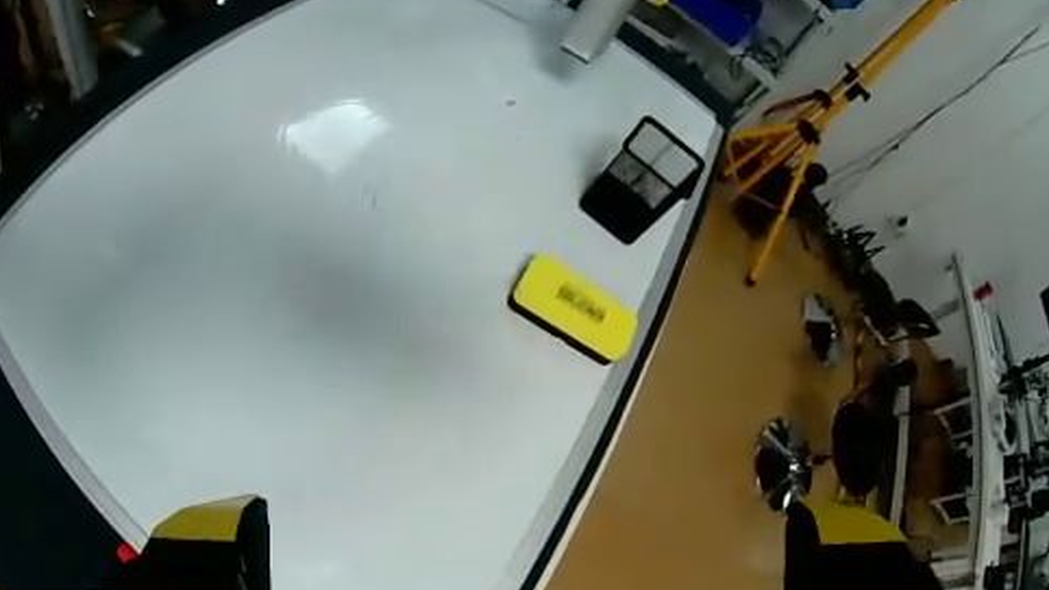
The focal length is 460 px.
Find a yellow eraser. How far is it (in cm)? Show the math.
Pixel: (551, 297)
Opposite edges: (520, 275), (630, 346)
Span in the image = √((630 - 520)² + (346 - 275)²) = 131 px
Real span ≈ 11.3 cm
Distance from the camera = focal length · real span / span in the image = 460 · 11.3 / 131 = 39.7 cm
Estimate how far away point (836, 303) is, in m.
2.06
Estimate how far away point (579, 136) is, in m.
0.52
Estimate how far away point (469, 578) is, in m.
0.29
